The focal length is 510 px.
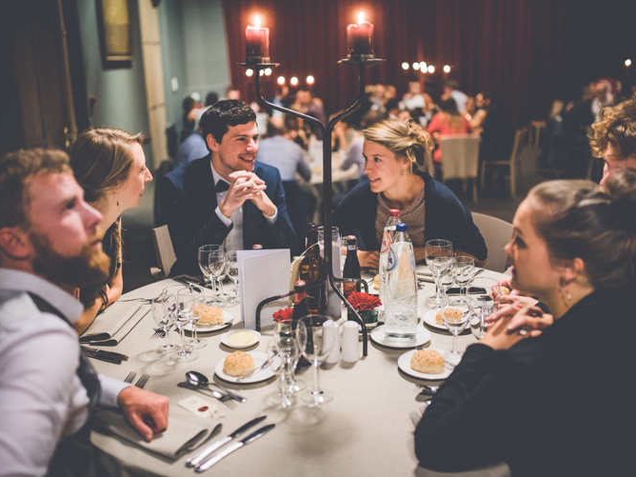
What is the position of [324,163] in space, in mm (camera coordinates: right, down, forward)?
(18, -222, 1510)

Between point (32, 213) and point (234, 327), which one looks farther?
point (234, 327)

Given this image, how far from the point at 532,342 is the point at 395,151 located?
1.42m

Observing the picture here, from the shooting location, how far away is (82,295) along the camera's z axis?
5.50 ft

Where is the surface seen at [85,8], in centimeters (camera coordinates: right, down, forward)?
(-211, -209, 457)

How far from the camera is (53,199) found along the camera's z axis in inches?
37.3

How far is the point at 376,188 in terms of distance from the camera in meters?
2.35

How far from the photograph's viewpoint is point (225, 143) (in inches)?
95.3

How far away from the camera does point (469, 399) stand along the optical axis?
102cm

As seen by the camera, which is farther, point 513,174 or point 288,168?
point 513,174

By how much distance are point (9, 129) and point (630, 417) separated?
12.7ft

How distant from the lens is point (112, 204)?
6.16ft

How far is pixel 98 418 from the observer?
3.84ft

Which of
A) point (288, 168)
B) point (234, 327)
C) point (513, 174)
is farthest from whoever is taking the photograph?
point (513, 174)

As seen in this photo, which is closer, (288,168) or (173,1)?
(288,168)

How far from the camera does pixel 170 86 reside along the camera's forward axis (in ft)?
28.8

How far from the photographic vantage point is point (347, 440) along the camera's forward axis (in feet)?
3.59

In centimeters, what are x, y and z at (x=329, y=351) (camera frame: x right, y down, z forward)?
(3, 27, 123)

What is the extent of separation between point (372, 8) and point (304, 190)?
9.31m

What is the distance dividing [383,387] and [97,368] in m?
0.79

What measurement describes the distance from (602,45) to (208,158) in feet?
37.7

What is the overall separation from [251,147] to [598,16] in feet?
37.5

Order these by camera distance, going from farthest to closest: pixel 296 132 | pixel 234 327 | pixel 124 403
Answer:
pixel 296 132
pixel 234 327
pixel 124 403
